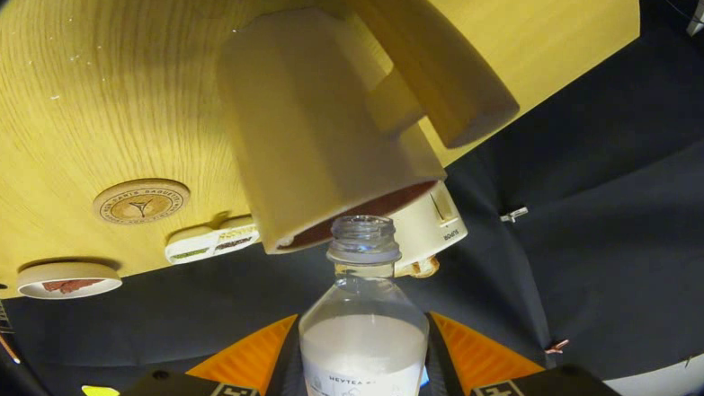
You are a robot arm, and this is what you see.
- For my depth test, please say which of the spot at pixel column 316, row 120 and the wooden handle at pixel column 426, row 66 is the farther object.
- The spot at pixel column 316, row 120 lies farther out.
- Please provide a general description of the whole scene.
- A transparent, open bottle with pale contents is held close to a beige pitcher-like vessel that has a wooden handle. The vessel stands on a light wooden surface along with a round wooden coaster, a white divided dish, a white bowl with reddish contents and a white appliance. Dark fabric-like material covers much of the background.
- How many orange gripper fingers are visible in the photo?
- Two orange gripper fingers are visible.
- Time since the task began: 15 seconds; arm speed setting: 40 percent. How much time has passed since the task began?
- A total of 15 seconds has passed since the task began.
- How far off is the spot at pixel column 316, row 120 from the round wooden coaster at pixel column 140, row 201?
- They're about 7.7 inches apart.
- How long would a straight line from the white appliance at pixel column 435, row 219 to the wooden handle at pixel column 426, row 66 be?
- About 15.2 inches.
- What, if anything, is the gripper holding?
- The gripper is holding a clear bottle containing a whitish liquid.
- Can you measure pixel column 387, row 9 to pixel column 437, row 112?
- approx 1.7 inches
